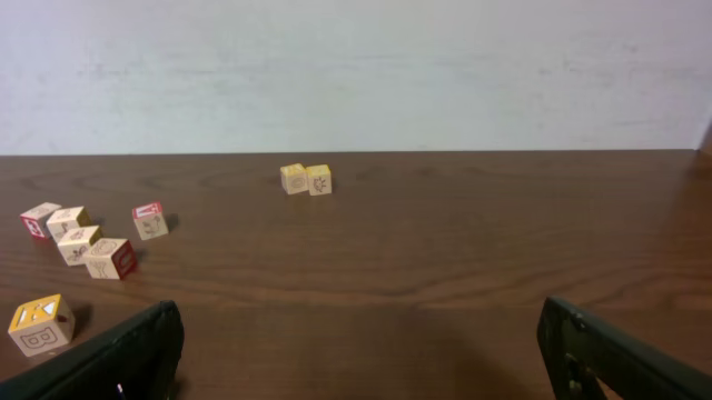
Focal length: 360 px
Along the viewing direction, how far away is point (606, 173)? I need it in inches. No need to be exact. The depth is 21 inches.
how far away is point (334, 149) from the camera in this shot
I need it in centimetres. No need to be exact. Maybe 63 centimetres.
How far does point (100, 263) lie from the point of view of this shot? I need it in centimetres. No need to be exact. Its depth is about 35 centimetres.
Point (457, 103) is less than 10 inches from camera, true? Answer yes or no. No.
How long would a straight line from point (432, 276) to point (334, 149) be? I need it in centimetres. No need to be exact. Best guess: 34 centimetres.
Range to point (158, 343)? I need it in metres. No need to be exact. Maybe 0.08 metres.
